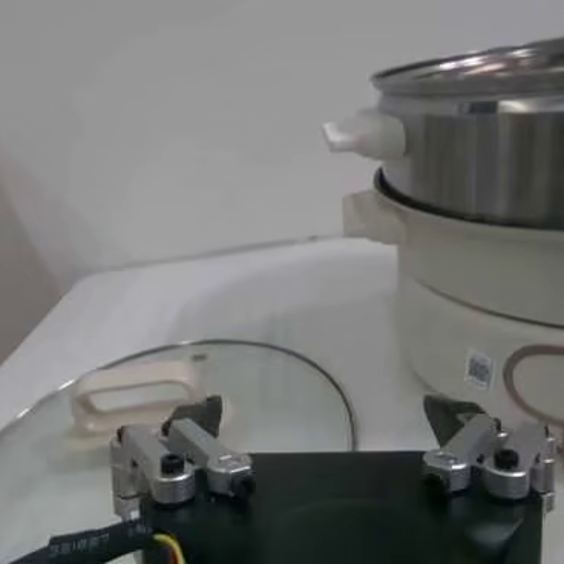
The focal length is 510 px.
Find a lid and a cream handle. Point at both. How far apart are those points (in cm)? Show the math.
Lid: at (28, 494), depth ≈ 33.2 cm
Cream handle: at (175, 373), depth ≈ 32.6 cm
Offset across the image ≈ 12.9 cm
Depth offset = 33.2 − 32.6 = 0.6 cm
Distance = √(offset across the image² + depth offset²) = √(12.9² + 0.6²) = 12.9 cm
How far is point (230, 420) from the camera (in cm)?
37.4
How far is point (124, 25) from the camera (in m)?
0.580
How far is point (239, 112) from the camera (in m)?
0.623
